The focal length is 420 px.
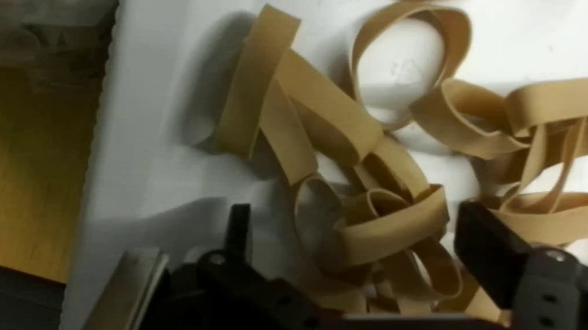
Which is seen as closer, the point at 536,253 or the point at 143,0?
the point at 536,253

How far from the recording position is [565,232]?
16.4 centimetres

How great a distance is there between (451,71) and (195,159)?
0.10 metres

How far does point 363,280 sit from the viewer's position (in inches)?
6.51

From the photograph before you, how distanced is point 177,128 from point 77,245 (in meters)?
0.06

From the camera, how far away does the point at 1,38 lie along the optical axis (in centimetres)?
17.6

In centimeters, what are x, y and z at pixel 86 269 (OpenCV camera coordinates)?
(-8.4, 4.3, 16.8)

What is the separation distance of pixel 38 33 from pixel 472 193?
0.19m

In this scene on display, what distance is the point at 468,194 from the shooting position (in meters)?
0.18

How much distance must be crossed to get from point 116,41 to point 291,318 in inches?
4.45

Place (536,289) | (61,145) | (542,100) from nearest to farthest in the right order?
(536,289)
(542,100)
(61,145)

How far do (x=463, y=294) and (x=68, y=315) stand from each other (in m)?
0.16

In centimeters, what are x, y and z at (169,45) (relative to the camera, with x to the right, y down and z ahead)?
(-4.3, -4.1, 14.7)

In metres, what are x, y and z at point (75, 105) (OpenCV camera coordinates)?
(-0.158, -0.043, 0.302)

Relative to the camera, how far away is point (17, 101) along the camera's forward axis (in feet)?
0.98

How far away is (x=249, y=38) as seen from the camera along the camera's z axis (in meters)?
0.13

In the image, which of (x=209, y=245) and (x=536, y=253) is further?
(x=209, y=245)

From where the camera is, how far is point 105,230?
0.538 ft

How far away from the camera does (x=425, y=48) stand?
0.16 metres

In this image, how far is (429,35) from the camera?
15.7 cm

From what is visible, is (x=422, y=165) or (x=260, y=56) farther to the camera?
(x=422, y=165)

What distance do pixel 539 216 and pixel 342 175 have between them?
7.5 cm

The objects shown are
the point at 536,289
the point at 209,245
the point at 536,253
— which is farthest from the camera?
the point at 209,245
